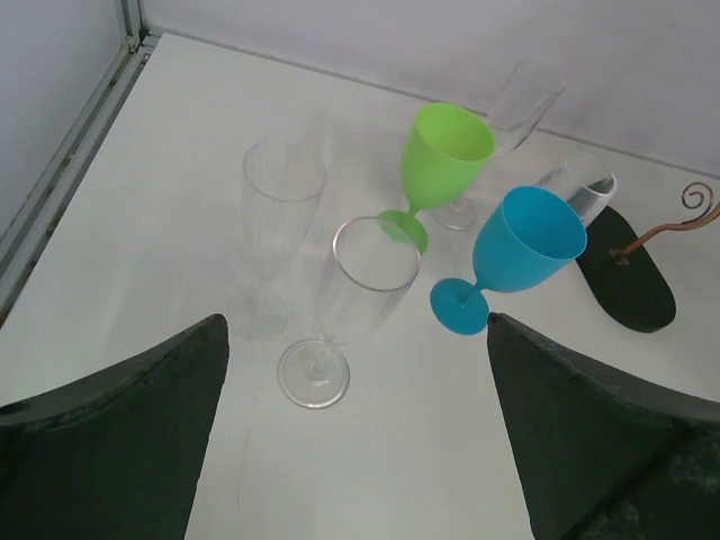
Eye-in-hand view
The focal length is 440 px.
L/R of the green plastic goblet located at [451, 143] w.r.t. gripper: right
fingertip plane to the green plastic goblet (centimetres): 31.5
